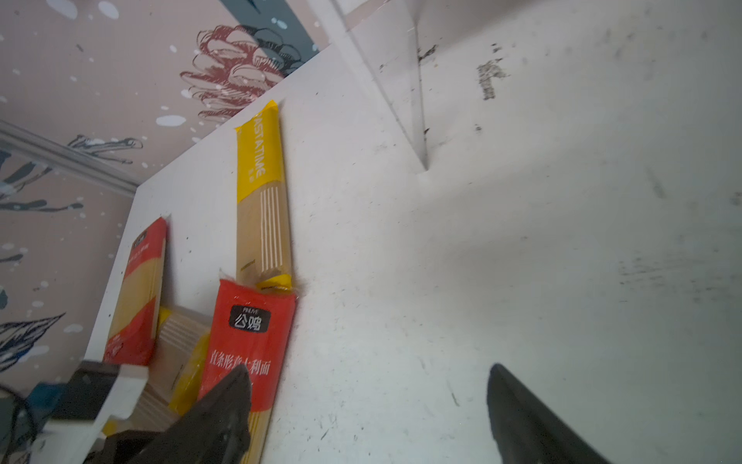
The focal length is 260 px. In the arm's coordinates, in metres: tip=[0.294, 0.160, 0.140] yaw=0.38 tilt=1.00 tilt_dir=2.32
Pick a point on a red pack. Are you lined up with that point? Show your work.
Red pack: at (253, 316)
Where the gripper would land, going straight down: (452, 365)
Offset right in the picture ≈ -0.180 m
Offset up in the picture ≈ 0.042 m
Picture right, in the arm's axes = (cos(yaw), sin(yaw)) = (cos(0.38), sin(0.38)) = (0.929, 0.371)
Picture up, in the arm's axes = (-sin(yaw), cos(yaw)) = (-0.371, 0.929)
Move = offset right * picture right + offset up * picture up = -0.180 * (0.929, 0.371) + 0.042 * (-0.371, 0.929) = (-0.183, -0.028) m
Goal = tip + move = (0.294, 0.160) + (-0.183, -0.028) = (0.111, 0.132) m
Length of the move = sqrt((-0.183)^2 + (-0.028)^2) = 0.185 m
Lined up (within 0.02 m)? 0.185 >= 0.02, so no
